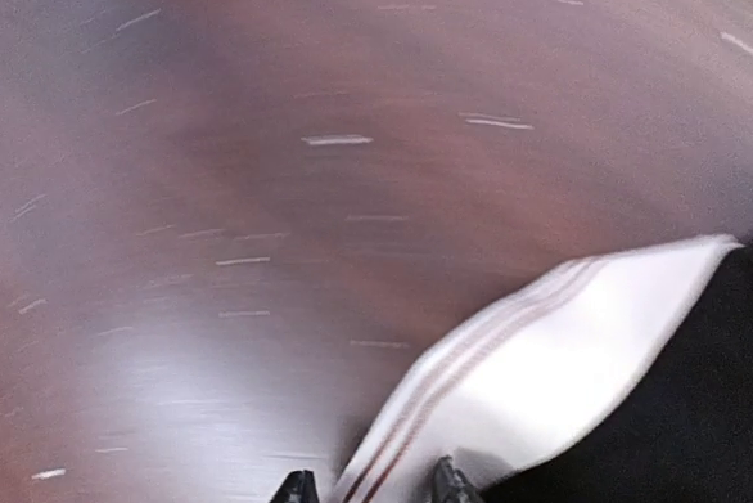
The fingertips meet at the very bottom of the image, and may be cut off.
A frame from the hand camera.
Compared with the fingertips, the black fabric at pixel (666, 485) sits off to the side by 76 mm right.
